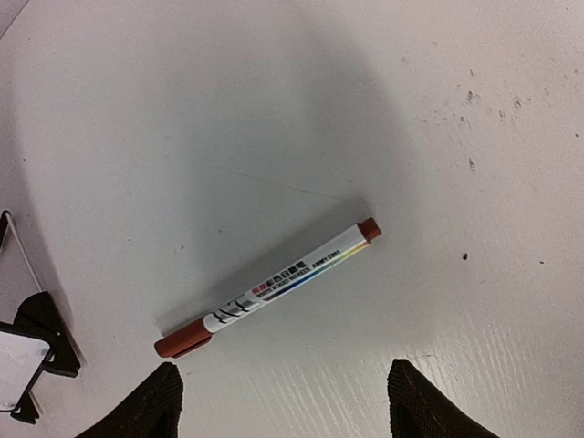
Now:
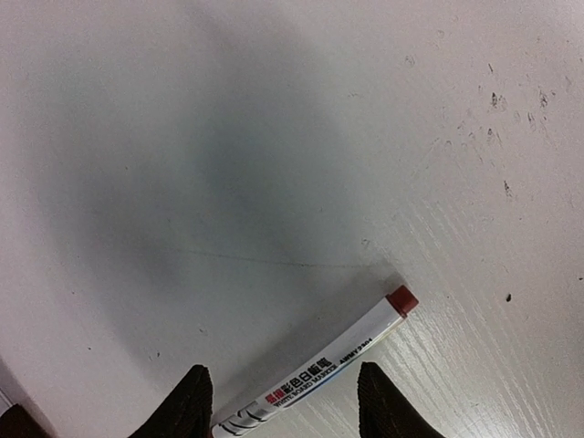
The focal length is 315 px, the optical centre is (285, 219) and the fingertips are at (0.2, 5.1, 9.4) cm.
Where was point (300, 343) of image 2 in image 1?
[287, 250]
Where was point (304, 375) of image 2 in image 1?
[284, 273]
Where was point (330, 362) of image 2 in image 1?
[305, 265]
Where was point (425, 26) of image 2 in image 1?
[422, 38]
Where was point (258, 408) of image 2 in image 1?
[245, 299]
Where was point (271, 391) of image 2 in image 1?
[257, 285]
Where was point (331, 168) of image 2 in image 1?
[333, 126]
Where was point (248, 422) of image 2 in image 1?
[235, 310]
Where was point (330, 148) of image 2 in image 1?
[335, 113]
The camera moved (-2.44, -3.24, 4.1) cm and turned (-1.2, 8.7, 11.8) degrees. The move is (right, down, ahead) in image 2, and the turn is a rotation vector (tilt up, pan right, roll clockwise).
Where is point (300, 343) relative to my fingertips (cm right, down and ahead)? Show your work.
Same point in image 1: (287, 250)
Lens distortion: small
Corrected for the turn = (287, 250) rotated by (1.2, -8.7, -11.8) degrees = (245, 248)
Shift in y = 248 − 343 = -95 px
Pixels from centre = 248 − 219 = 29 px
Depth = (focal length × move down − pixels from centre × move ahead) / shift = (315 × (-3.24) − 29 × 4.1) / (-95) = (-1020.6 − 118.9) / (-95) = -1139.5 / (-95) = 12.0 cm
Right of the camera ≈ 0.6 cm
Down from the camera ≈ 5.0 cm
From the fingertips = (right, down, depth) − fingertips = (0.6, 5.0, 12.0) − (0.2, 5.1, 9.4) = (0.4, -0.1, 2.6) cm
Between the fingers? no
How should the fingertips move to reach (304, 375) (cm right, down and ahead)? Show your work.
Same point in image 1: (284, 273)
Lens distortion: too large to triangulate
Depth ≈ 10.6 cm
Right of the camera ≈ 0.7 cm
Down from the camera ≈ 5.7 cm
From the fingertips = (right, down, depth) − fingertips = (0.7, 5.7, 10.6) − (0.2, 5.1, 9.4) = (0.5, 0.6, 1.2) cm
Between the fingers? maybe
